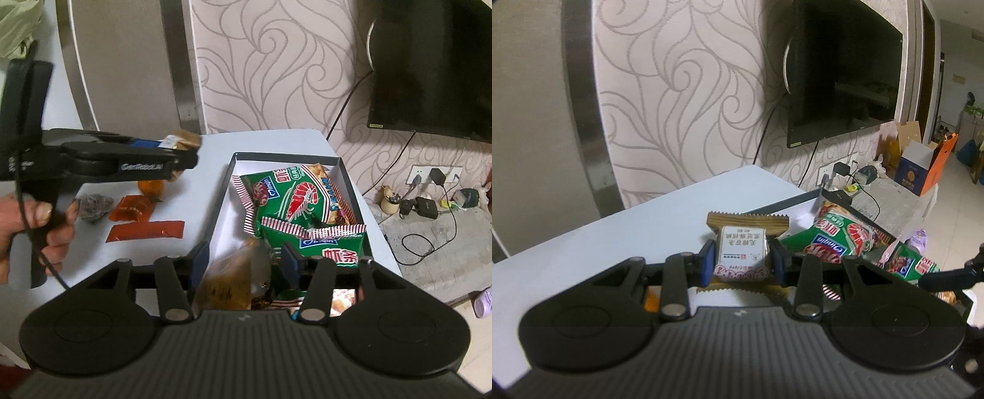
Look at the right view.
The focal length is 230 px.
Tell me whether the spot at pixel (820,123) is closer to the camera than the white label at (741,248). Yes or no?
No
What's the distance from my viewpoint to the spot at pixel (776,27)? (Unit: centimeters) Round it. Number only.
52
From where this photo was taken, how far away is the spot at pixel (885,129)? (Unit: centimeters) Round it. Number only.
125
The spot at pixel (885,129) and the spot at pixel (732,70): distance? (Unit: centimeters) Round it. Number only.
122
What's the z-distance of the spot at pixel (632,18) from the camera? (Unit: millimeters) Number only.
323
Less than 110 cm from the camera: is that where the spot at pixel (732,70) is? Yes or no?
Yes
